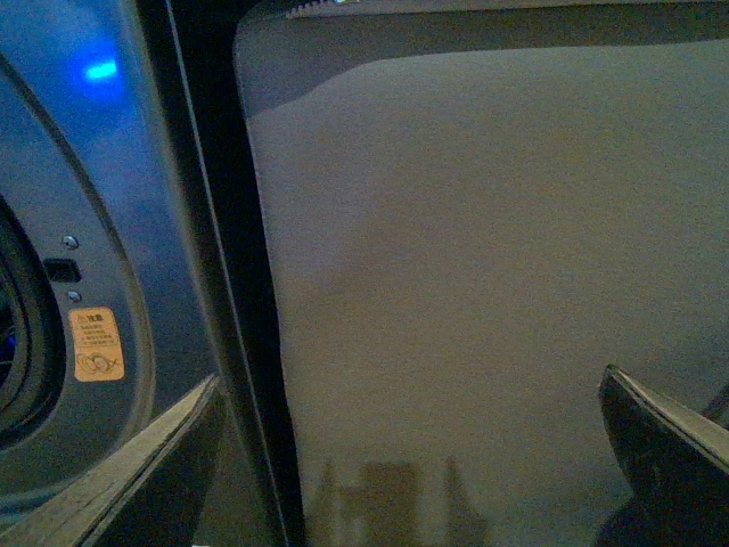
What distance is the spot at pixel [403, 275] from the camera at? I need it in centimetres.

about 28.0 centimeters

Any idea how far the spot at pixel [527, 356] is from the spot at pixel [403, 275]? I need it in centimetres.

about 10.7 centimeters

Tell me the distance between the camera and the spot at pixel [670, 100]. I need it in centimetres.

about 22.0 centimeters

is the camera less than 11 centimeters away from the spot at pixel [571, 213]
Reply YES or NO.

NO

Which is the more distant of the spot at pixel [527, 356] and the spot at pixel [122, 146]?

the spot at pixel [527, 356]

